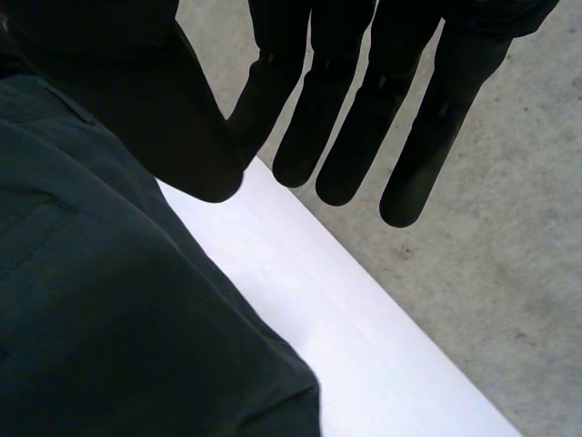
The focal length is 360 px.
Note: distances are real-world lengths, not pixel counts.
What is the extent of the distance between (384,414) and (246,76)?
0.622 m

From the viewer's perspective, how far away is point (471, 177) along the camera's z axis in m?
0.542

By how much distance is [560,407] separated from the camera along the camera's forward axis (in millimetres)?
515

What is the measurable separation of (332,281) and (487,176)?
28.1 cm

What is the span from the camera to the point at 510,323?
0.534 meters

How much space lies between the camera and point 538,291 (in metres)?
0.514

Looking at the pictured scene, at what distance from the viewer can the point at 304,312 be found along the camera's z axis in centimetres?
45.0

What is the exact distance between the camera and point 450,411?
18.46 inches

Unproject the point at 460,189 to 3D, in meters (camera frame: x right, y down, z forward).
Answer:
(0.267, -0.040, 0.551)

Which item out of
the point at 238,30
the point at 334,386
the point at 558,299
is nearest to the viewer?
the point at 334,386

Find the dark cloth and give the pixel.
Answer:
(109, 319)

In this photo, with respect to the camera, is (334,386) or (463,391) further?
(463,391)

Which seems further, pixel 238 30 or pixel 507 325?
pixel 238 30

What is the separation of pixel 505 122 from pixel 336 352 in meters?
0.404

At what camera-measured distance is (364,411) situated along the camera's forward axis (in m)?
0.387

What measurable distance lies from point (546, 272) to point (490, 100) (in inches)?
10.27

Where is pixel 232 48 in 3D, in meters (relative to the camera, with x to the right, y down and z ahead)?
(-0.113, -0.338, 0.724)

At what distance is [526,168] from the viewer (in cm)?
50.8
